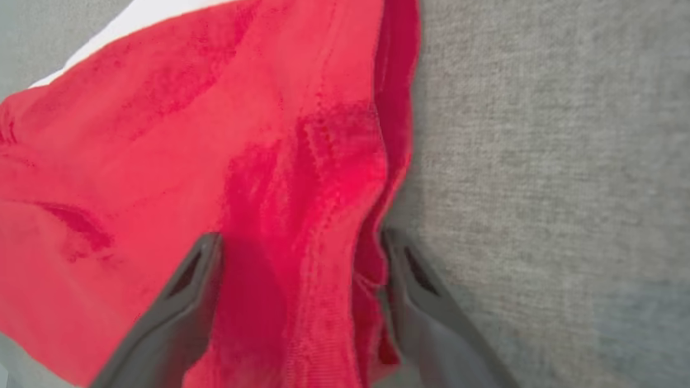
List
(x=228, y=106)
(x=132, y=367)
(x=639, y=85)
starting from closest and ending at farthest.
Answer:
(x=132, y=367) → (x=639, y=85) → (x=228, y=106)

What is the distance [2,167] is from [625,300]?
0.841ft

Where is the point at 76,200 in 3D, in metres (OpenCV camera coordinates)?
(-0.116, 0.002, 0.163)

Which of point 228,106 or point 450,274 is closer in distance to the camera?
point 450,274

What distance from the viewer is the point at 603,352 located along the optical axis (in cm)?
8.0

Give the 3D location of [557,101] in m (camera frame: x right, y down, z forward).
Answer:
(0.044, -0.019, 0.091)

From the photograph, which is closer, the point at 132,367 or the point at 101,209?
the point at 132,367

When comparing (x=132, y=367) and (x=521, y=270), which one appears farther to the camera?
(x=521, y=270)

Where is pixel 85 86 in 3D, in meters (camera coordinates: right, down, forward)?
(-0.115, -0.048, 0.168)

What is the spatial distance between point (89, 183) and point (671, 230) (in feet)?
0.606

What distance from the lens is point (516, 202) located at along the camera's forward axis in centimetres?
9.3

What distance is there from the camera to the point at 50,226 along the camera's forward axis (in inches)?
5.95

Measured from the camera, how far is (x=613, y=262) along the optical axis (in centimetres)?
8.2

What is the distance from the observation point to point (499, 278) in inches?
3.61

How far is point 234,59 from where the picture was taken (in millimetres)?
136

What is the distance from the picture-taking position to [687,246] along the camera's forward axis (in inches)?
3.03

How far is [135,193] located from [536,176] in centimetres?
13.3

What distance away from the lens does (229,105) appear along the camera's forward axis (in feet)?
0.433

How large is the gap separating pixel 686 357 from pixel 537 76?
0.194 feet

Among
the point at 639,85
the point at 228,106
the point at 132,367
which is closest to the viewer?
the point at 132,367

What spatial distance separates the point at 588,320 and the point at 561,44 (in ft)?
0.185

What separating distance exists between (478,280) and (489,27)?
0.058m

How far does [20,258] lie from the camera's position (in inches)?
6.32
